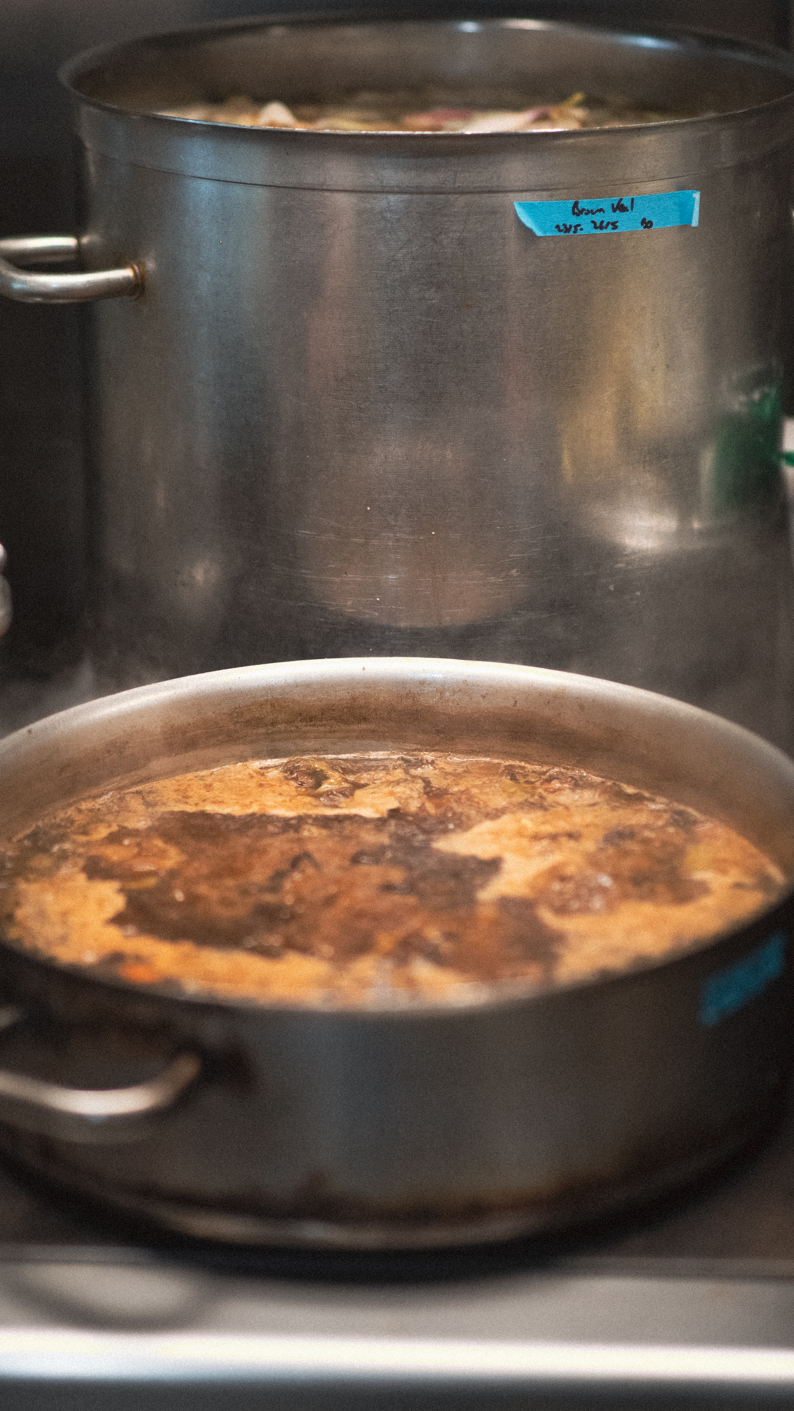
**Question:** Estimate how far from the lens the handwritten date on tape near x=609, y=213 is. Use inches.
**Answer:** Its depth is about 49.9 inches.

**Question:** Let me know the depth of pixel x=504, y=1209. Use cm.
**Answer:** Roughly 100.5 centimetres from the viewpoint.

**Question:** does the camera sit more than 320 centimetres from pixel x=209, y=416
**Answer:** No.

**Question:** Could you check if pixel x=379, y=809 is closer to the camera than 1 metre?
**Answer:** No.

